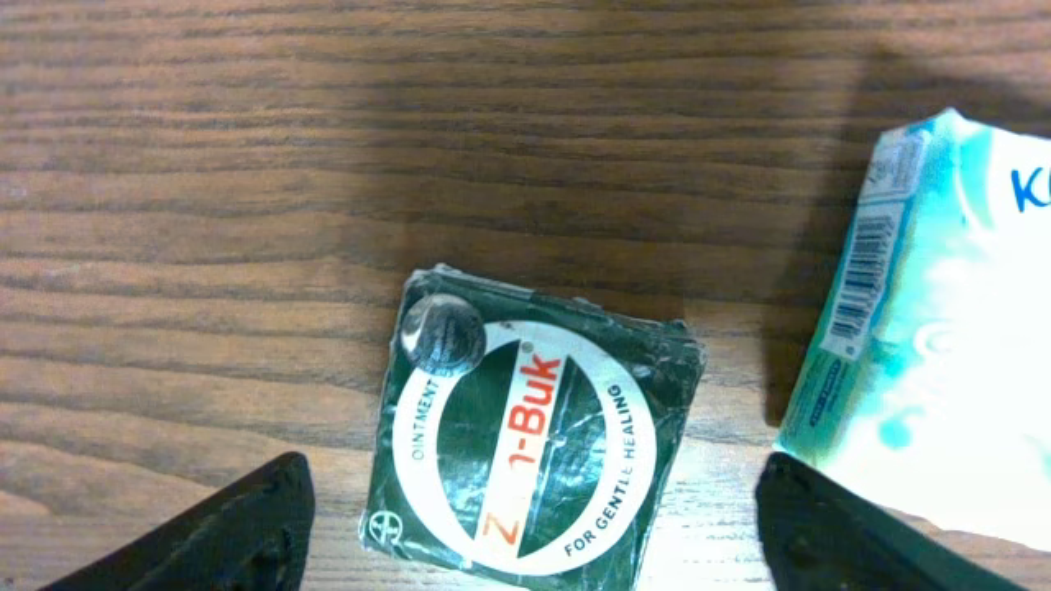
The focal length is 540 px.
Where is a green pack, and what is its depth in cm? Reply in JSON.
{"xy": [537, 386], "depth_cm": 10.8}
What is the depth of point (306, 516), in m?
0.097
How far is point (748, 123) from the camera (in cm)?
12.1
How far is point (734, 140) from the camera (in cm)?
12.2
